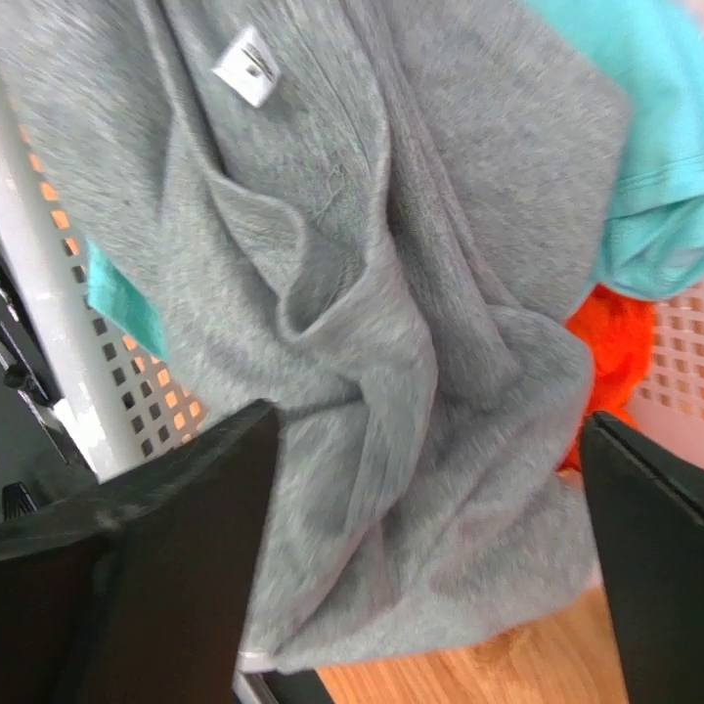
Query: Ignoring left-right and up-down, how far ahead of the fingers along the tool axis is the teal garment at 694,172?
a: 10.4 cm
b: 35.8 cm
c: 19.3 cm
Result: a
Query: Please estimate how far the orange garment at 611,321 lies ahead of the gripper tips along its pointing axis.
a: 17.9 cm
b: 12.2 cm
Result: b
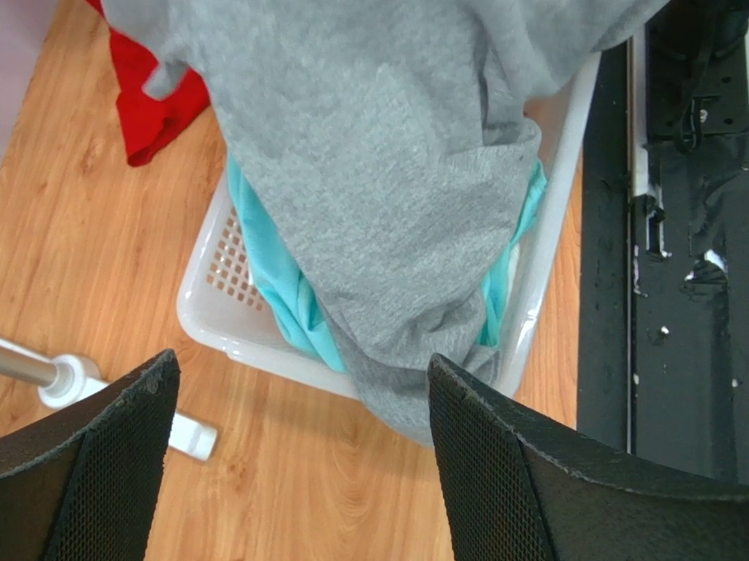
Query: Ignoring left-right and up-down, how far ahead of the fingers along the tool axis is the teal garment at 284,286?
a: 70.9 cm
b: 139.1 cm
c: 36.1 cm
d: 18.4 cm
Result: d
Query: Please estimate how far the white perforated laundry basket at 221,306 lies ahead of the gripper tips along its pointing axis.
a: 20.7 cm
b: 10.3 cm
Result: a
